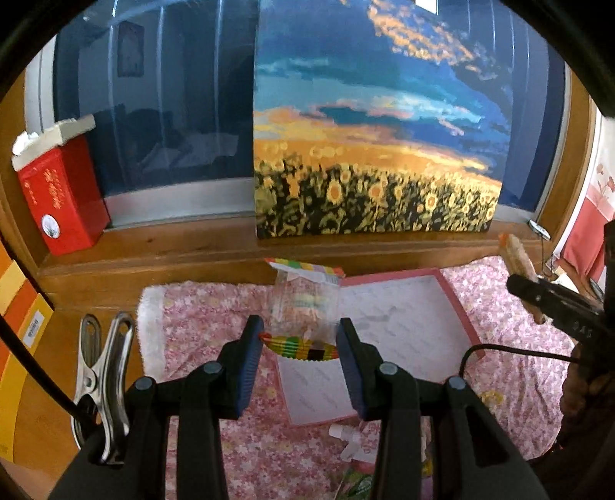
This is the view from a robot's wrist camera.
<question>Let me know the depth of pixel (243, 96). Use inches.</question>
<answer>The range from the camera to pixel (243, 96) is 11.4 inches.</answer>
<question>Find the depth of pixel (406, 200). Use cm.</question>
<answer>In camera coordinates, pixel (406, 200) has a depth of 32.4 centimetres.</answer>
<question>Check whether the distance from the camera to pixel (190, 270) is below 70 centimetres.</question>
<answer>Yes.</answer>
